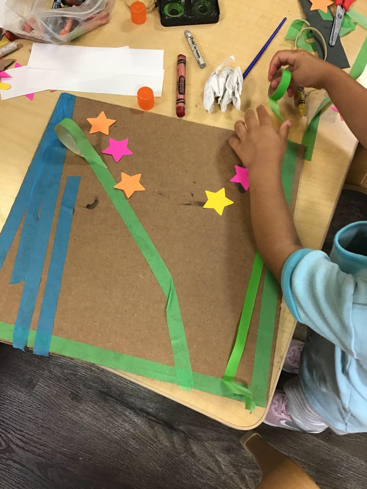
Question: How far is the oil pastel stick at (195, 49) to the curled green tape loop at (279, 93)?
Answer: 16.4 cm.

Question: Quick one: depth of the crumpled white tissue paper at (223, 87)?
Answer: 65.7 cm.

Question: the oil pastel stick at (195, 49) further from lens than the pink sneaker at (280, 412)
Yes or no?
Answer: No.

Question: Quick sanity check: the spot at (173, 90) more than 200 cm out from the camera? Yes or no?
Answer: No.

